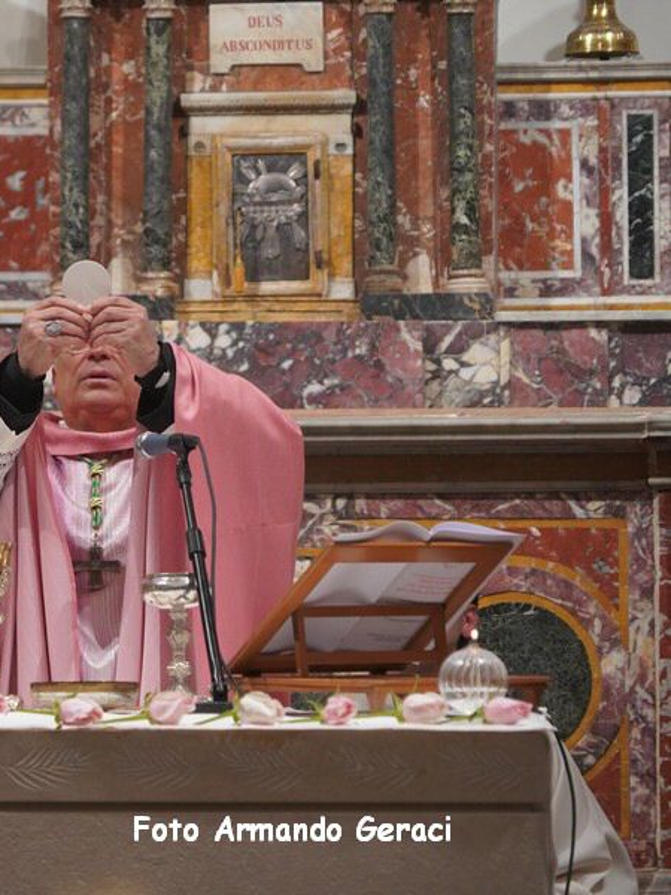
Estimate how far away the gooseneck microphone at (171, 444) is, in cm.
703.5
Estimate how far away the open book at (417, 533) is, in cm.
723.0
